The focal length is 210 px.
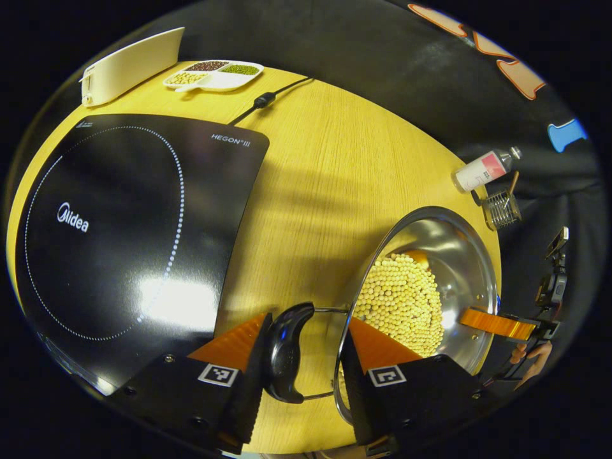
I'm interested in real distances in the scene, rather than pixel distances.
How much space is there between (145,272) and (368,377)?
0.446ft

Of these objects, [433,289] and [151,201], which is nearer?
[151,201]

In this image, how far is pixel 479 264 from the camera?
0.612 feet

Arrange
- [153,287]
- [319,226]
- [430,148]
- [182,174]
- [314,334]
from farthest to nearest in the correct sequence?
[430,148], [319,226], [314,334], [182,174], [153,287]

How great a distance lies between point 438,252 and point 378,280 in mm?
90

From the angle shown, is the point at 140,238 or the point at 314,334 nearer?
the point at 140,238

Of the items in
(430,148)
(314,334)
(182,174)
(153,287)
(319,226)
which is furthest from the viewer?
(430,148)

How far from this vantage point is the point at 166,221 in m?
0.109

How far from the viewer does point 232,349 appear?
0.086m

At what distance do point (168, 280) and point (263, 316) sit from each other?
0.240 feet

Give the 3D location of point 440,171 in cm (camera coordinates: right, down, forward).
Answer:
(27.3, -13.5, 33.4)

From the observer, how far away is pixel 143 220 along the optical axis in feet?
0.337

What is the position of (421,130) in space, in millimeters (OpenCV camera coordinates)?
(277, -272, 378)

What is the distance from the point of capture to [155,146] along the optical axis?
0.116 meters

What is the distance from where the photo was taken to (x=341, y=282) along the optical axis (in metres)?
0.193

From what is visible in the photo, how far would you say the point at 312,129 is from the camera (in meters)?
0.242

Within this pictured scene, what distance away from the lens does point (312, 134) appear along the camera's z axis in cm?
23.9

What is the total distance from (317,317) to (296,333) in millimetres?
72

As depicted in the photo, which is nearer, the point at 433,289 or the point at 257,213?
the point at 257,213

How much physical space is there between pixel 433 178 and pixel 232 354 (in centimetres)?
40.2

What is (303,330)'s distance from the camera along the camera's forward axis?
16.8cm

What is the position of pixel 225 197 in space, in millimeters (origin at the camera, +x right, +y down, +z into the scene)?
(-54, -25, 129)

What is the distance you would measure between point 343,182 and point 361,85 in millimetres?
286
